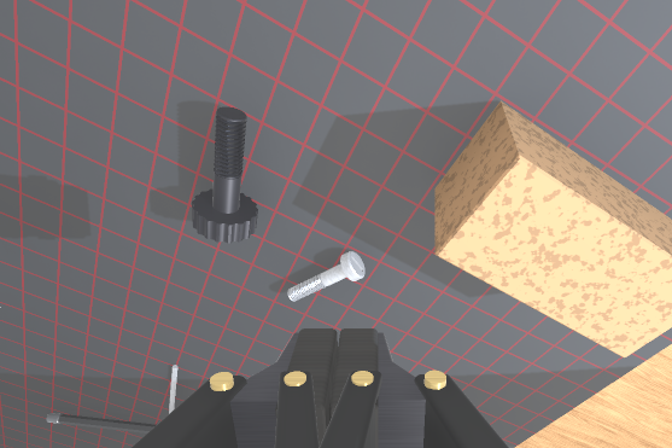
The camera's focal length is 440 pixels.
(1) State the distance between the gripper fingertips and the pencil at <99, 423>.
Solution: That's about 338 mm.
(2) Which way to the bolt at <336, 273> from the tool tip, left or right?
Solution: Left, as far as I can tell.
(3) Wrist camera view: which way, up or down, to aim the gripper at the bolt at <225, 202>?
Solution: Nudge it up.
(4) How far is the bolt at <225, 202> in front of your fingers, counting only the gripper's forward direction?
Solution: Close to 96 mm.
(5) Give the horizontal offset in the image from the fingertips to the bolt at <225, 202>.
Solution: About 57 mm to the left.
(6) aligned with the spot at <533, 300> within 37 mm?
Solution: No
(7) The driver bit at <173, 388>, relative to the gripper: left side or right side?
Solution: Should be left.
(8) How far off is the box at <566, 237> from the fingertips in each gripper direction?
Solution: That's 76 mm to the right, 21 mm up and 47 mm forward.
